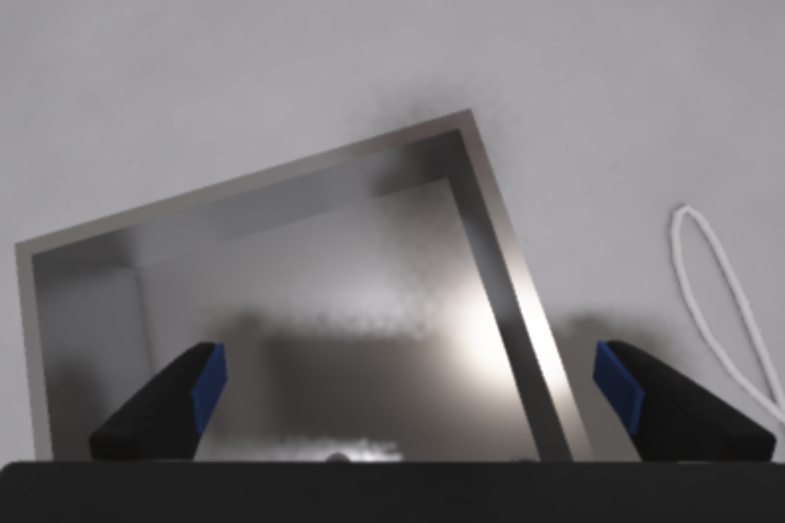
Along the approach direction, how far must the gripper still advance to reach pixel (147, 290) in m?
0.042
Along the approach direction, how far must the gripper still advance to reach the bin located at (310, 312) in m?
0.033
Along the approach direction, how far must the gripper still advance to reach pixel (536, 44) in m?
0.079
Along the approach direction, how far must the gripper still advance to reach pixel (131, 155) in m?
0.072
